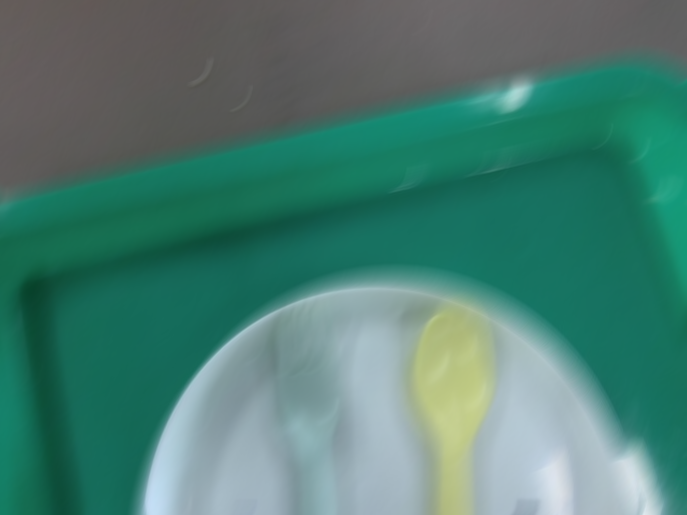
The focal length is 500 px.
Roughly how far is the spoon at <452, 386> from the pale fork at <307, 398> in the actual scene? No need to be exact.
Around 6 centimetres
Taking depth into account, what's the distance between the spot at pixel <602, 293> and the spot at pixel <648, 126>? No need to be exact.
Around 8 centimetres
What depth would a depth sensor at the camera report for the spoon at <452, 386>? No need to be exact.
Around 20 centimetres
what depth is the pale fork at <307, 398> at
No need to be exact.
Around 20 centimetres
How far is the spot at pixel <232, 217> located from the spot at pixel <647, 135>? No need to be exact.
Around 19 centimetres
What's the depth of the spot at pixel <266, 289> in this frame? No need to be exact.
Around 22 centimetres
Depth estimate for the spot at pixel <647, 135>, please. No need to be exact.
Around 22 centimetres
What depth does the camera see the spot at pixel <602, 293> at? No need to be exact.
Around 22 centimetres
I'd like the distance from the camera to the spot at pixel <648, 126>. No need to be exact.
Around 22 centimetres
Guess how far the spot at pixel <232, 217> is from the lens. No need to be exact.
Around 22 centimetres
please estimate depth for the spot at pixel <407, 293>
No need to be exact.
Around 21 centimetres
